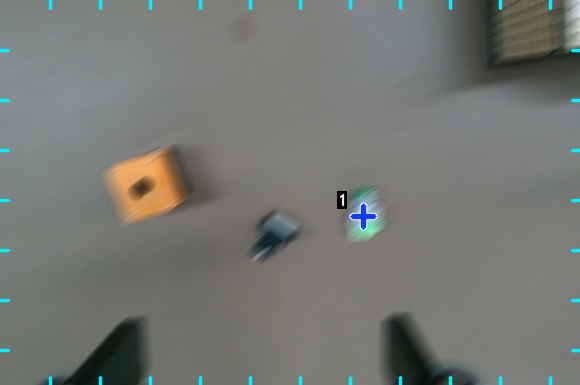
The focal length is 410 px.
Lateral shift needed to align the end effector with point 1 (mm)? 108 millimetres right
